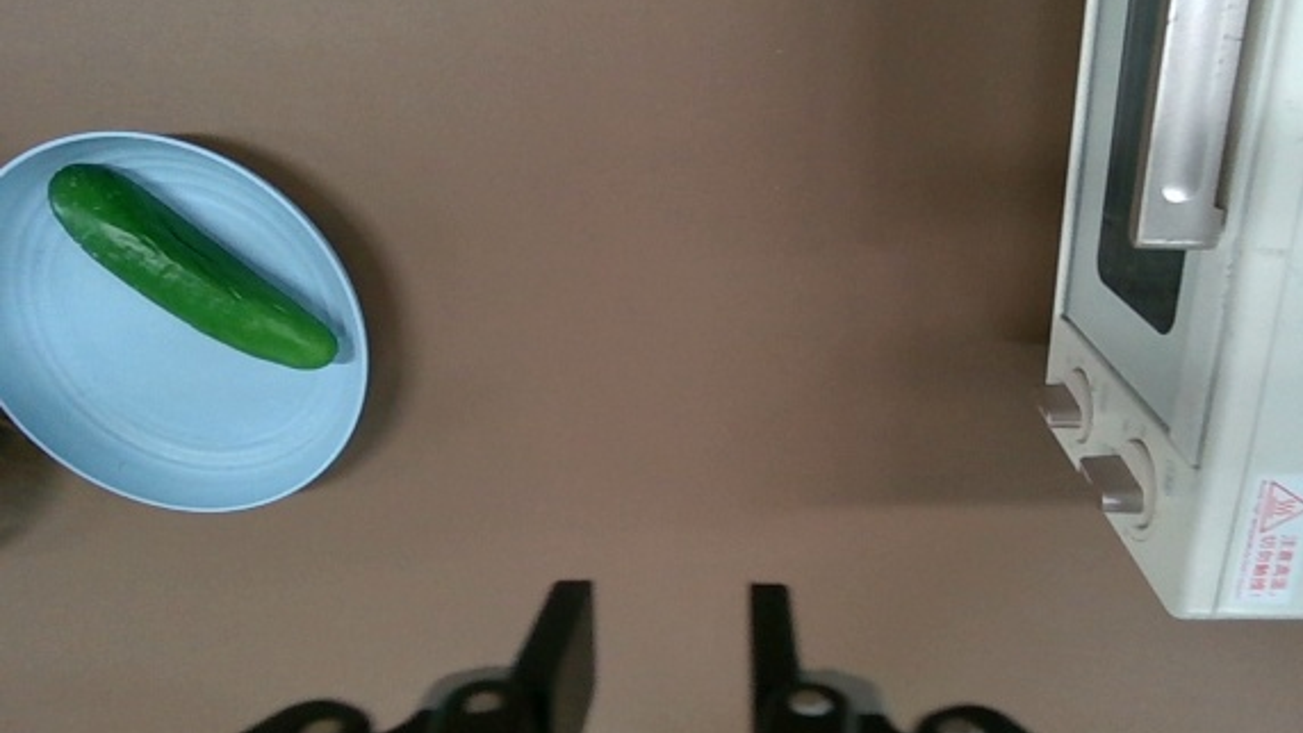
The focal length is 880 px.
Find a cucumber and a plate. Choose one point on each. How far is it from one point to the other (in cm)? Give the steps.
Cucumber: at (140, 240), depth ≈ 45.0 cm
Plate: at (169, 417), depth ≈ 51.8 cm
Gap across the image ≈ 10.4 cm
Depth gap = 51.8 − 45.0 = 6.8 cm
Distance = √(gap across the image² + depth gap²) = √(10.4² + 6.8²) = 12.4 cm
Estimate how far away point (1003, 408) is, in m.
0.519
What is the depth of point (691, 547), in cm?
55.4
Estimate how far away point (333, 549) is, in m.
0.556
